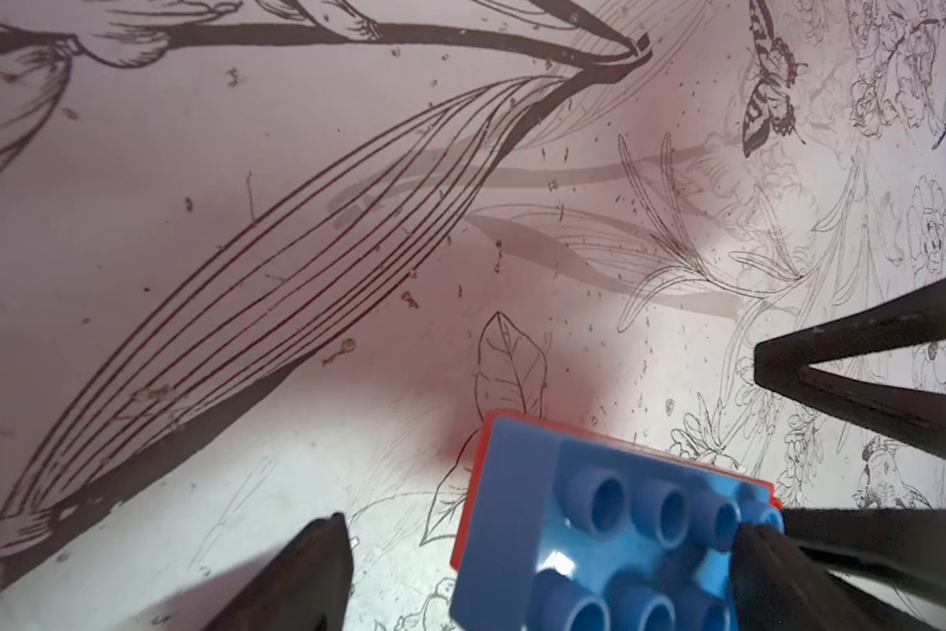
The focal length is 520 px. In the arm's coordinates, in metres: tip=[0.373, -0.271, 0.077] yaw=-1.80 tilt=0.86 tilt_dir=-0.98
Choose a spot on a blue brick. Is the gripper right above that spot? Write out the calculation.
Blue brick: at (591, 569)
Spot straight below the gripper: (544, 551)
Offset right in the image ≈ -0.003 m
Offset up in the image ≈ 0.002 m
Image right, in the arm's axes = (cos(yaw), sin(yaw)) = (cos(-1.80), sin(-1.80)) = (-0.227, -0.974)
Image up, in the arm's axes = (-sin(yaw), cos(yaw)) = (0.974, -0.227)
Move = offset right × image right + offset up × image up = -0.003 × (-0.227, -0.974) + 0.002 × (0.974, -0.227) = (0.003, 0.002) m
Goal = tip + move = (0.373, -0.271) + (0.003, 0.002) = (0.376, -0.269) m
Length of the move = √(0.003² + 0.002²) = 0.004 m
Lined up (within 0.02 m)? 0.004 < 0.02, so yes
